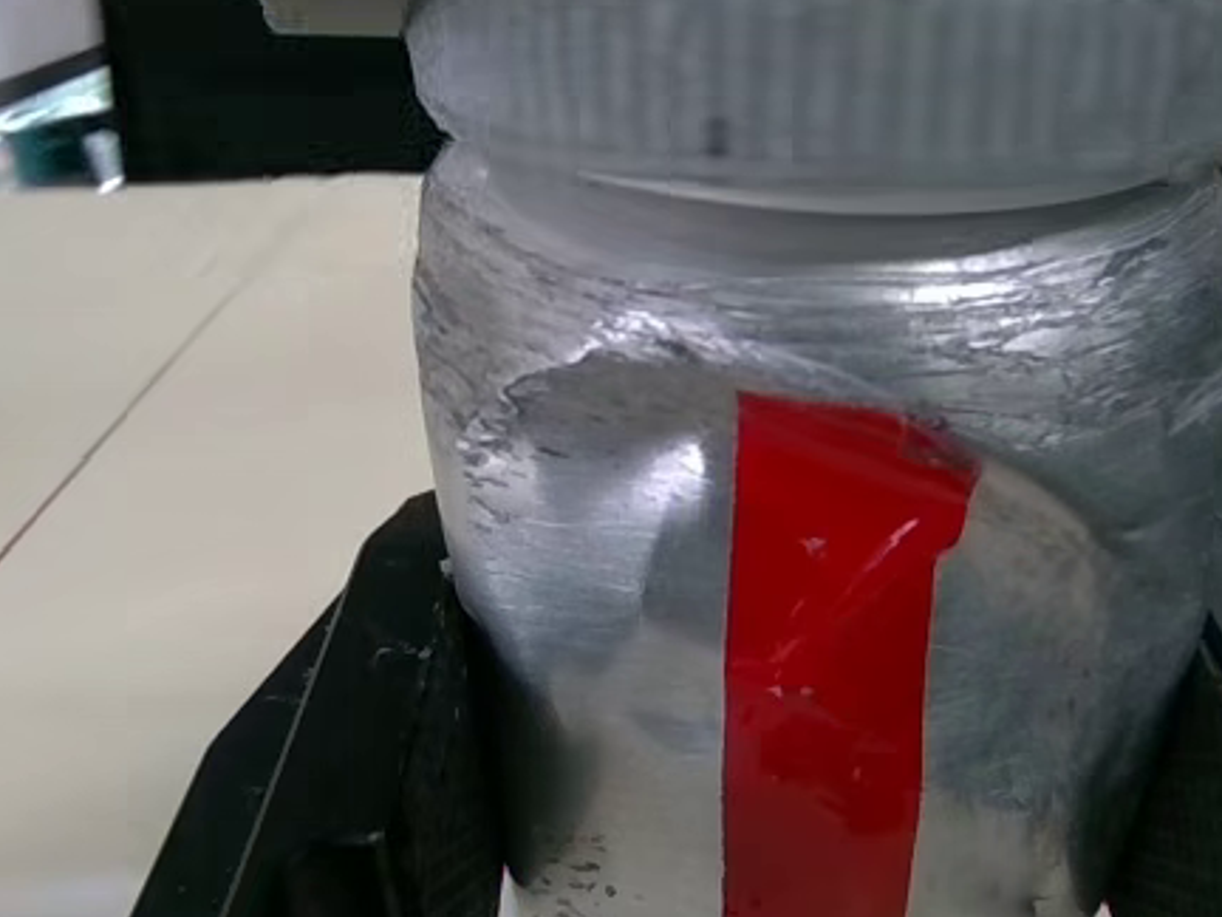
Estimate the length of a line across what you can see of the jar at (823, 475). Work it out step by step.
Physical size ≈ 4.6 cm
Edge pixels: (437, 475), (1217, 475)
Size in pixels = 1217 - 437 = 780 px
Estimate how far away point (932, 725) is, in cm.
6.1
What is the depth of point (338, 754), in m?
0.064
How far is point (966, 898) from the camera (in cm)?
6.8
